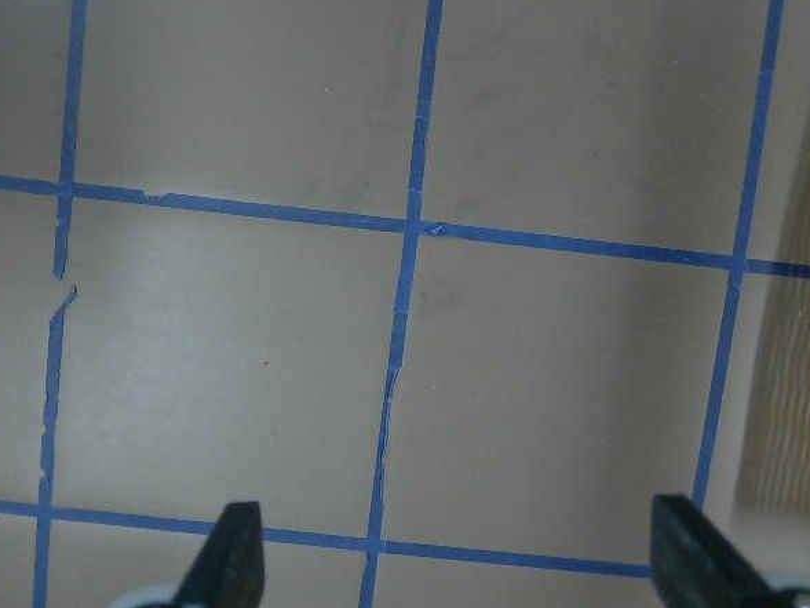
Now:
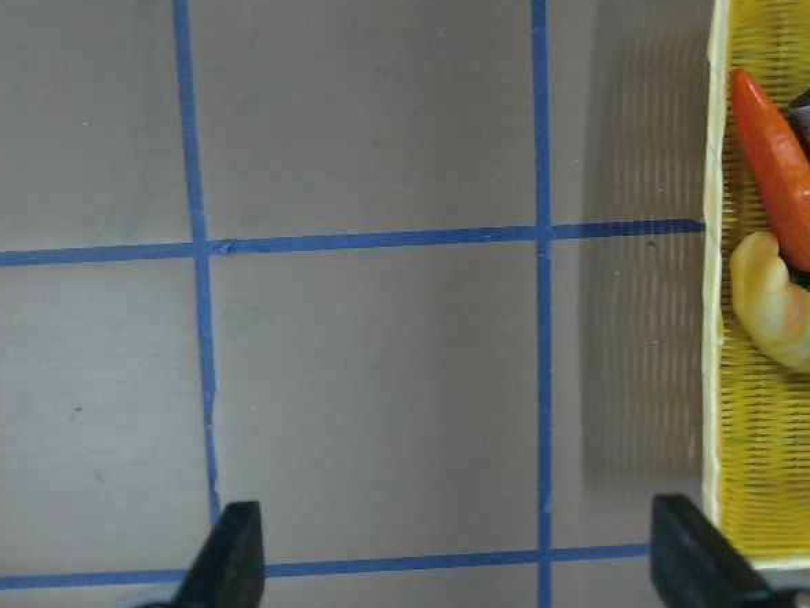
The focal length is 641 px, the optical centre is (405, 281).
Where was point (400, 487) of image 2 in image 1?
[557, 487]
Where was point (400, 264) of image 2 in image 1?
[598, 271]
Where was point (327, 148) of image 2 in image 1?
[550, 151]
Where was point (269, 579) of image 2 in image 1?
[413, 559]
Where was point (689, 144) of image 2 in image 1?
out of view
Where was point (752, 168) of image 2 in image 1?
out of view
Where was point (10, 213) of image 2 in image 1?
[239, 164]
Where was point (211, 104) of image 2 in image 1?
[449, 92]
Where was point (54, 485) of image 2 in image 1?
[226, 433]
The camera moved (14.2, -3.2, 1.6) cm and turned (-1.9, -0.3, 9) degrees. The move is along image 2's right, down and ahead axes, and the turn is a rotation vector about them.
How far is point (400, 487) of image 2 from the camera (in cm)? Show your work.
In image 1: (557, 487)
Lens distortion: small
Corrected for the turn = (557, 487) rotated by (1.9, 0.3, -9) degrees = (588, 438)
Shift in x = 588 − 400 = 188 px
Pixels from centre = 588 − 405 = 183 px
Depth = (focal length × move right − pixels from centre × move ahead) / shift = (641 × 14.2 − 183 × 1.6) / 188 = (9102.2 − 292.8) / 188 = 8809.4 / 188 = 46.9 cm
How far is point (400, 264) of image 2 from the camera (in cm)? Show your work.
In image 1: (598, 271)
Lens distortion: small
Corrected for the turn = (598, 271) rotated by (1.9, 0.3, -9) degrees = (596, 219)
Shift in x = 596 − 400 = 196 px
Pixels from centre = 596 − 405 = 191 px
Depth = (focal length × move right − pixels from centre × move ahead) / shift = (641 × 14.2 − 191 × 1.6) / 196 = (9102.2 − 305.6) / 196 = 8796.6 / 196 = 44.9 cm
